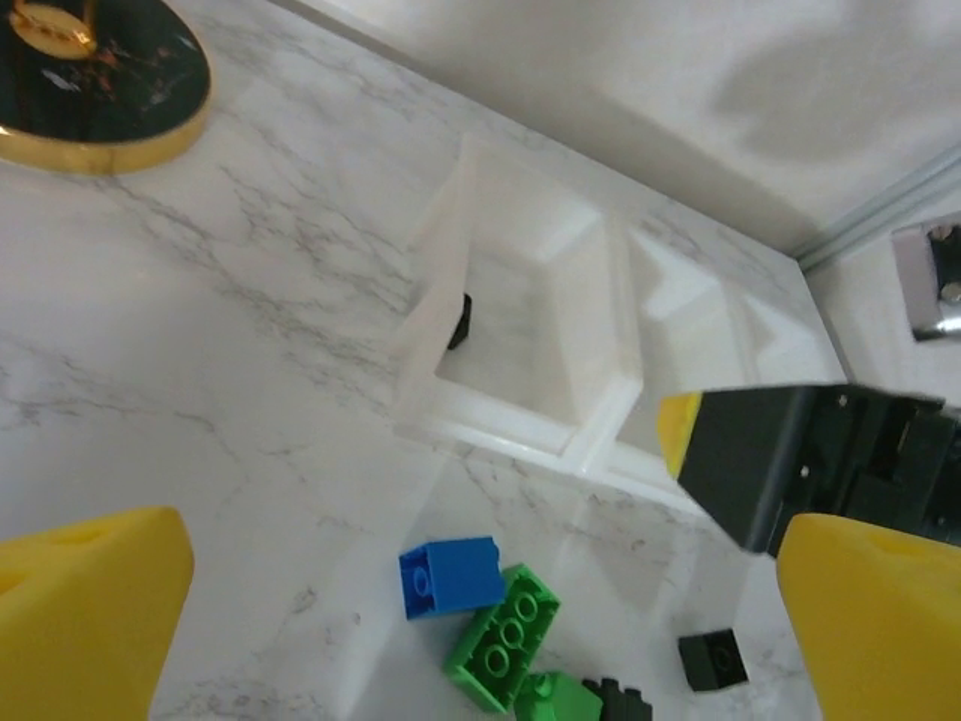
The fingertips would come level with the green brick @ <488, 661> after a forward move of 11 cm.
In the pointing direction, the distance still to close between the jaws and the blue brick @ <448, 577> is 12 cm.
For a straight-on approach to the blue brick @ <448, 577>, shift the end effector 2 cm to the left and 15 cm down.
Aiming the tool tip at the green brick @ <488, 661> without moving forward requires 0 cm to the right and 20 cm down.
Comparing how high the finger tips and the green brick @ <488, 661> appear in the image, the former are higher.
